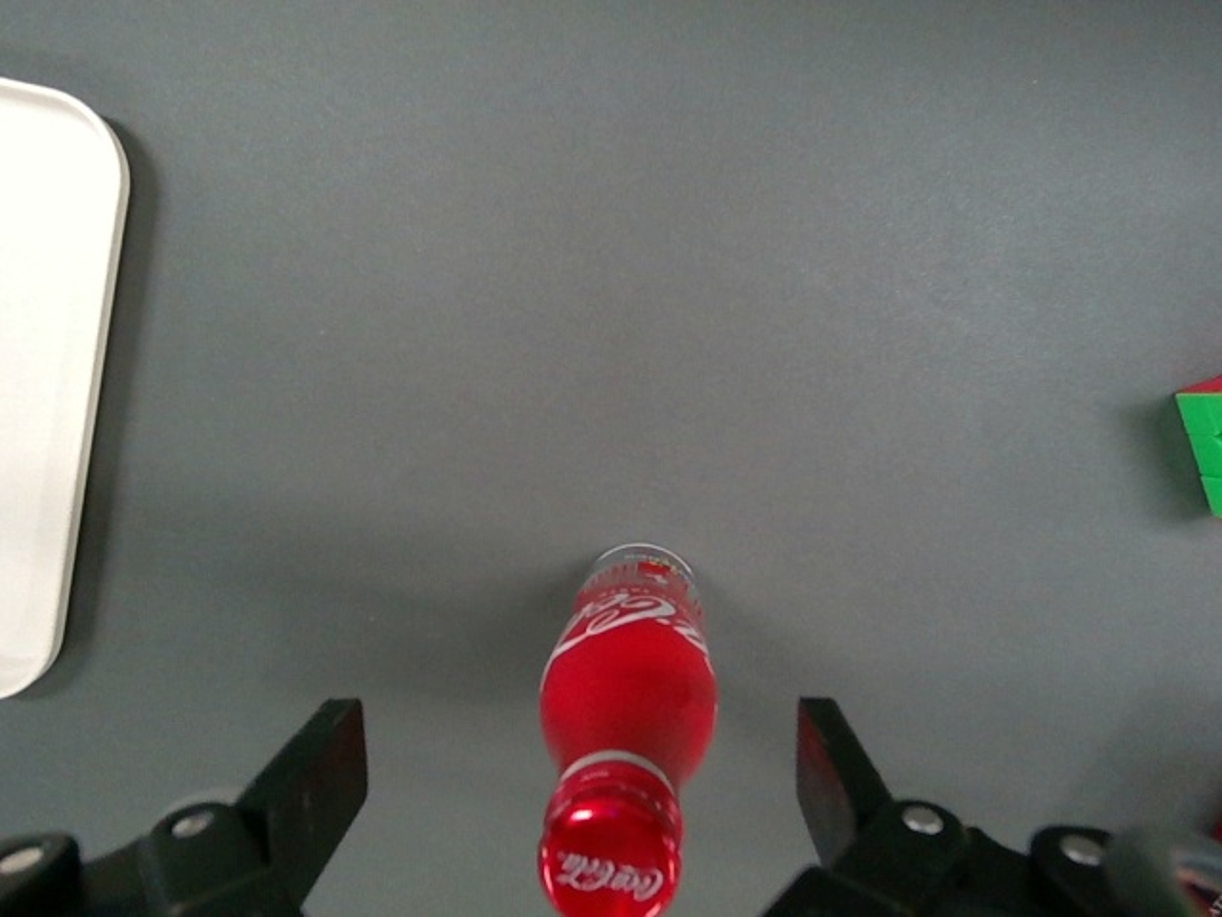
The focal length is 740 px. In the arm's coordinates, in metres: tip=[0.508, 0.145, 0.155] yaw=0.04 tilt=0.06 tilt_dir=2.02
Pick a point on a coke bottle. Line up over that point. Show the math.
Coke bottle: at (631, 696)
Spot straight below the gripper: (594, 623)
Gap right in the picture: about 0.012 m
Gap up in the picture: about -0.009 m
Picture right, in the arm's axes = (cos(yaw), sin(yaw)) = (cos(0.04), sin(0.04)) = (0.999, 0.040)
Picture up, in the arm's axes = (-sin(yaw), cos(yaw)) = (-0.040, 0.999)
Move = gap right * picture right + gap up * picture up = 0.012 * (0.999, 0.040) + (-0.009) * (-0.040, 0.999) = (0.012, -0.009) m
New position = tip + move = (0.508, 0.145) + (0.012, -0.009) = (0.520, 0.136) m
Length of the move = sqrt(0.012^2 + (-0.009)^2) = 0.015 m
Lined up already (within 0.02 m)? 0.015 < 0.02, so yes
